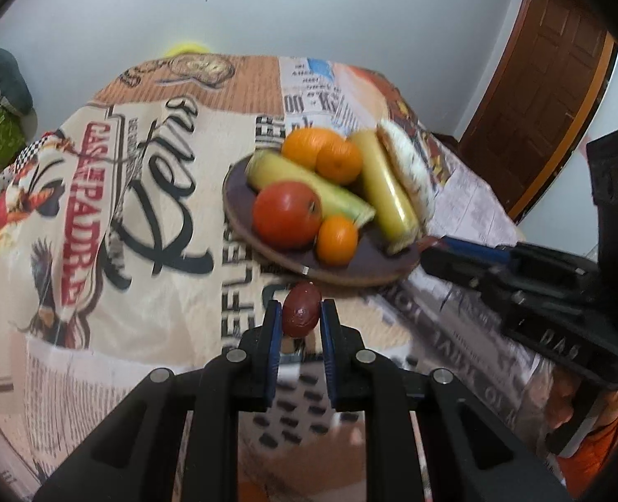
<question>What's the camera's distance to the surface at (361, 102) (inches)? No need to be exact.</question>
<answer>15 in</answer>
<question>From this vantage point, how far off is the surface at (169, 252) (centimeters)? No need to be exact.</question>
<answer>17 cm</answer>
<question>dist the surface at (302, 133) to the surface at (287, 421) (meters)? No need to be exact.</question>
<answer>0.23 m</answer>
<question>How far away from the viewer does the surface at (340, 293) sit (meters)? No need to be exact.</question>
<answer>0.19 m</answer>
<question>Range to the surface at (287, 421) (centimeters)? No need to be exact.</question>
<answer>12 cm</answer>
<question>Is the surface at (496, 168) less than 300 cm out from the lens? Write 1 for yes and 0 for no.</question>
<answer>1</answer>
